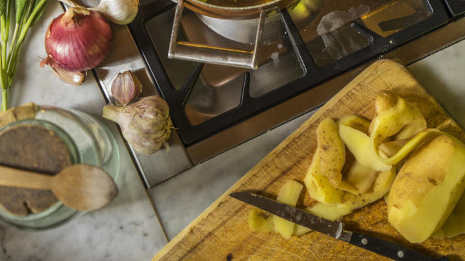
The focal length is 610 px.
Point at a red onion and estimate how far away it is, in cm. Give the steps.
Pixel: (78, 39)
Edge pixels: (46, 49), (110, 29)
Size in the image = sqrt((110 - 46)^2 + (49 - 29)^2) = 67 px
True size: about 6.4 cm
Depth = focal length * true size / size in the image = 610 * 6.4 / 67 = 58.3 cm
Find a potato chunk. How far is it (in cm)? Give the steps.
Pixel: (428, 187)
Edge pixels: (401, 234), (457, 140)
Size in the image = sqrt((457 - 401)^2 + (234 - 140)^2) = 109 px
True size: about 10.3 cm
Depth = focal length * true size / size in the image = 610 * 10.3 / 109 = 57.6 cm
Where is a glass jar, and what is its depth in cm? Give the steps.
Pixel: (80, 150)
Edge pixels: (0, 219), (99, 121)
Size in the image = sqrt((99 - 0)^2 + (219 - 121)^2) = 139 px
True size: about 12.4 cm
Depth = focal length * true size / size in the image = 610 * 12.4 / 139 = 54.4 cm
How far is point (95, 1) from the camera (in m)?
0.611
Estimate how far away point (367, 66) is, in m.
0.621
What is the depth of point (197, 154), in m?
0.609
